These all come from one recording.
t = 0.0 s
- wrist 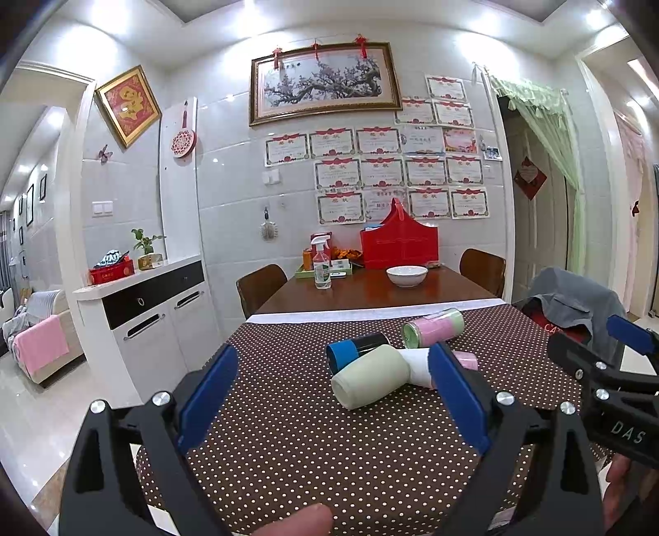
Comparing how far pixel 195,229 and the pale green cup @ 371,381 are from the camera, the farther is pixel 195,229.
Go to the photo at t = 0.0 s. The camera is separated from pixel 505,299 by 1.49m.
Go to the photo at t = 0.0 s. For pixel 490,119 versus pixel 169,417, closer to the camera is pixel 169,417.
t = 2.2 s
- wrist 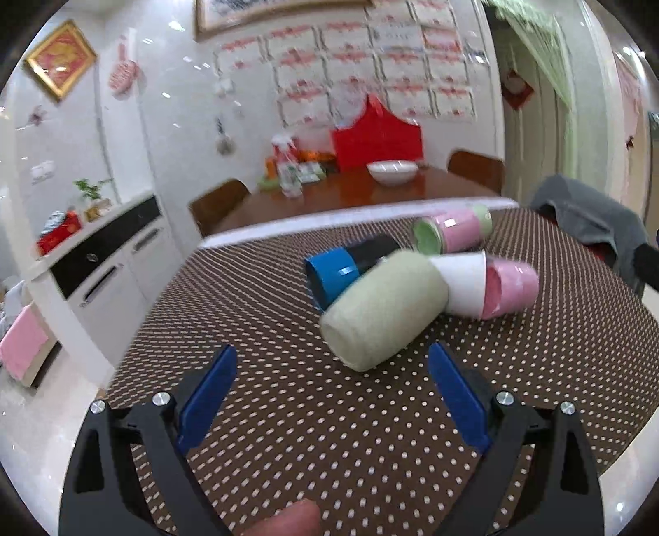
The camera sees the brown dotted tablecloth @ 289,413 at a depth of 0.19m.
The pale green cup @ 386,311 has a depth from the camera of 0.20m.
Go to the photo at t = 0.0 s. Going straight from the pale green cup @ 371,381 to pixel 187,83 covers 2.25m.
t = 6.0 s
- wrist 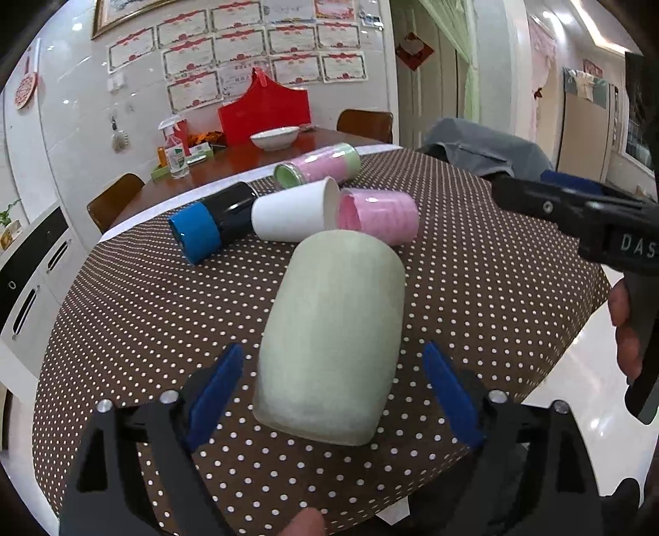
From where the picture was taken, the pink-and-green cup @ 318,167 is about 0.34m away.
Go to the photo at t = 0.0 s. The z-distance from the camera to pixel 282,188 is 1.48m.
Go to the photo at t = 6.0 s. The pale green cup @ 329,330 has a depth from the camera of 0.11m.
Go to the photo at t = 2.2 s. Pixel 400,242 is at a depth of 0.42m.
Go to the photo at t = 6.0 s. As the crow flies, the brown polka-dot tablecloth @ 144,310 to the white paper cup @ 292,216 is 0.20m.
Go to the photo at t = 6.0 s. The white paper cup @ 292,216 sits 0.25m from the camera.
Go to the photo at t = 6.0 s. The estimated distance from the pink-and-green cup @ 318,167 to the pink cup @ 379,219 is 0.17m.
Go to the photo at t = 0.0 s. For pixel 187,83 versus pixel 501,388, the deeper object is pixel 187,83.
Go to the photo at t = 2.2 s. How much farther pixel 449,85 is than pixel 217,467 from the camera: 0.85m.
